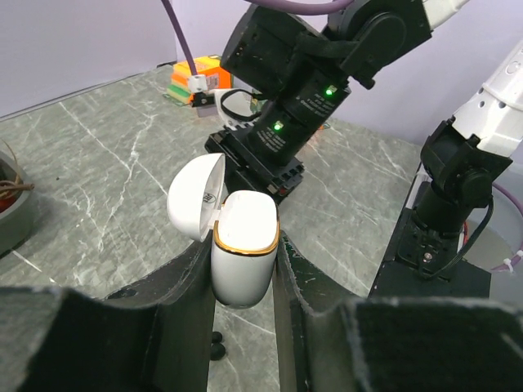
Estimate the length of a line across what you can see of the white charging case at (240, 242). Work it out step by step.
Physical size ≈ 5.3 cm
Edges: (192, 160), (267, 287)
Size in the image = √((267 − 192)² + (287 − 160)²) = 147 px
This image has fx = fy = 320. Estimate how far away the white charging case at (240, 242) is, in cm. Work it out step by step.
Depth = focal length × physical size / size in the image = 320 × 5.3 / 147 = 11.5 cm
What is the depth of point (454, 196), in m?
0.39
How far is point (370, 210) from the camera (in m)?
0.49
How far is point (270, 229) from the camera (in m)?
0.11
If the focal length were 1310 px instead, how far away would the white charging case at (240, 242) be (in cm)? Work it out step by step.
Depth = focal length × physical size / size in the image = 1310 × 5.3 / 147 = 47.2 cm
